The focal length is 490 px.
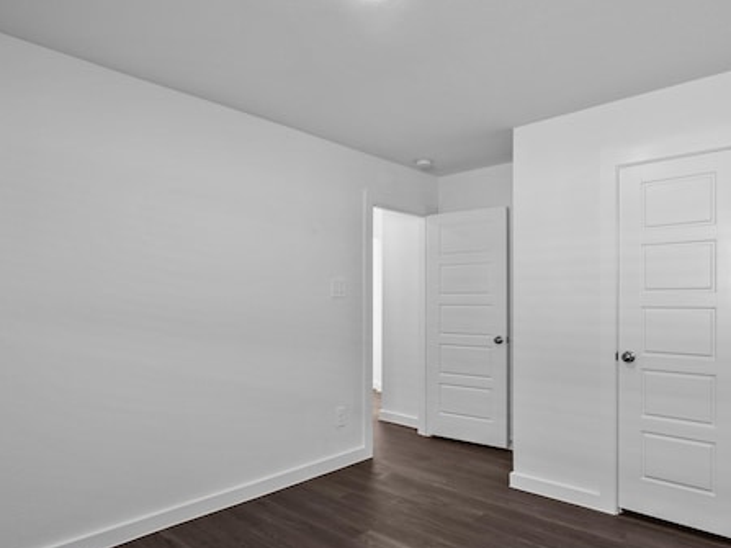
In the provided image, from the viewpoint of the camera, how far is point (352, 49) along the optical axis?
96.2 inches

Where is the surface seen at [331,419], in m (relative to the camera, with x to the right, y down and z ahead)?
(-0.25, 1.12, 3.76)

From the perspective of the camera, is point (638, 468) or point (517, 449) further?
point (517, 449)

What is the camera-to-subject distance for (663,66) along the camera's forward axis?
254 cm

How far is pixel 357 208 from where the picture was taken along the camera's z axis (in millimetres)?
4024

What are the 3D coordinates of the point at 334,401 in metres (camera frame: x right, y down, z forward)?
(-0.23, 0.99, 3.79)

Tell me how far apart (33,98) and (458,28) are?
203 cm

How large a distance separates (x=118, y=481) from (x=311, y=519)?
108 cm

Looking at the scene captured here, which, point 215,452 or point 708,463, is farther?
point 215,452

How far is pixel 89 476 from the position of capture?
2.57 meters

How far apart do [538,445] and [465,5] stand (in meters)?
2.65

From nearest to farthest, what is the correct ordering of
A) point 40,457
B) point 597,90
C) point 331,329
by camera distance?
point 40,457 → point 597,90 → point 331,329

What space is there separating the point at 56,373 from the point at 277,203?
1.66 metres

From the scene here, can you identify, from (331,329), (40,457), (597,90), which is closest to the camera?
(40,457)

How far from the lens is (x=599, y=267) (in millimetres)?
3003

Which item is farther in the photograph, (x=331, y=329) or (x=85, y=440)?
(x=331, y=329)

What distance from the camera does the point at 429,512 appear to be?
116 inches

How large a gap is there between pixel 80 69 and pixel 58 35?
25 centimetres

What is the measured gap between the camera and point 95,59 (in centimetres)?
263

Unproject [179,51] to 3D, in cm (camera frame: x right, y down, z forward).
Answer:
(-91, -109, 252)

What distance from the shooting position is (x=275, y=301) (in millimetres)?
3453

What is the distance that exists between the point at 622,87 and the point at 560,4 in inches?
40.4

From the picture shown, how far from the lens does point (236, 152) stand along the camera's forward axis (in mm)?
3281
